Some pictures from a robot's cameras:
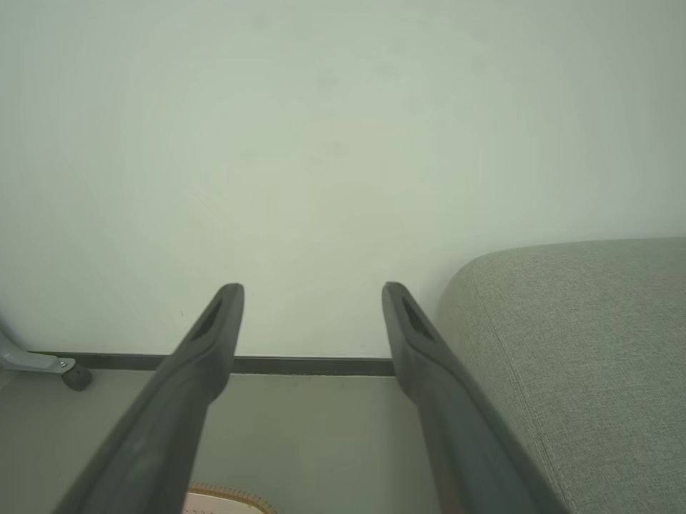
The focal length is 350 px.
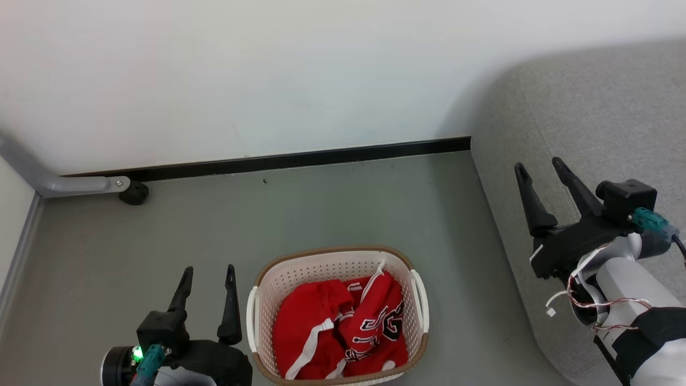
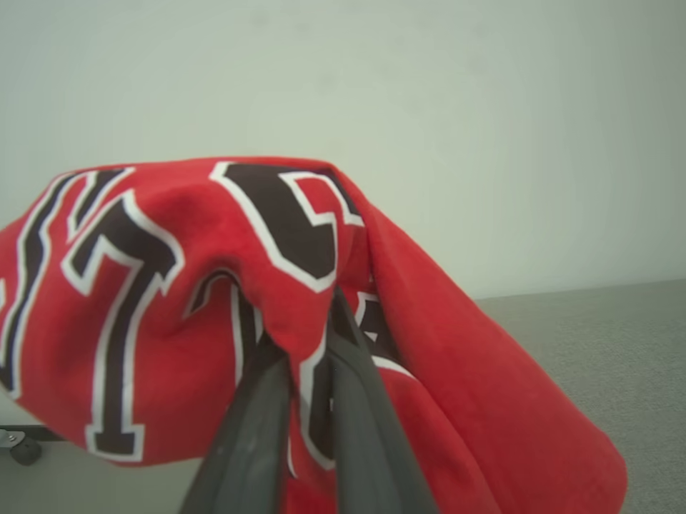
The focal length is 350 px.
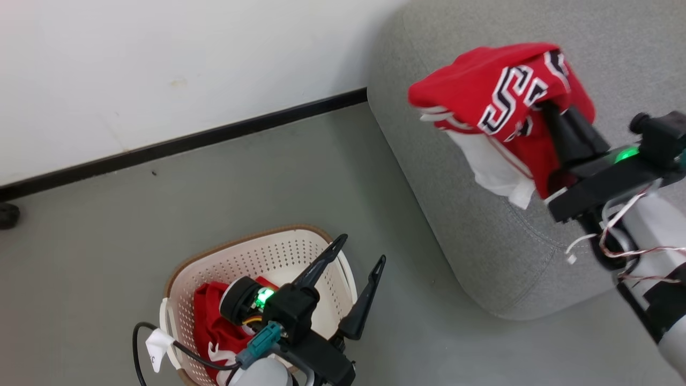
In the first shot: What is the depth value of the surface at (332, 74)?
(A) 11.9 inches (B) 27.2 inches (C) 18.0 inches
C
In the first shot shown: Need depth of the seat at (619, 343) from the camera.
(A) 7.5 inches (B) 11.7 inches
B
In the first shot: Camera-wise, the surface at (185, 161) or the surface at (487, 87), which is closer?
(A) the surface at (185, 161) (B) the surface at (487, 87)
B
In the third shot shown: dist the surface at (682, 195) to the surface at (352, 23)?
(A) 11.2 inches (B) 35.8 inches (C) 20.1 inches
C
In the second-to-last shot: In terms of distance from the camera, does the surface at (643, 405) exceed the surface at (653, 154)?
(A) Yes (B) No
B
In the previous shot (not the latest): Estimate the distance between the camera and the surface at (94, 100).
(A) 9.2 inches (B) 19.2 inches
B
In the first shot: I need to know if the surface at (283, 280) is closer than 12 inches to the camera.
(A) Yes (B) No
B
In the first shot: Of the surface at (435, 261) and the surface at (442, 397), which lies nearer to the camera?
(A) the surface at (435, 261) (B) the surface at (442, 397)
B
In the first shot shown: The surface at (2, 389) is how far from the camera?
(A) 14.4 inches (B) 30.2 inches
B
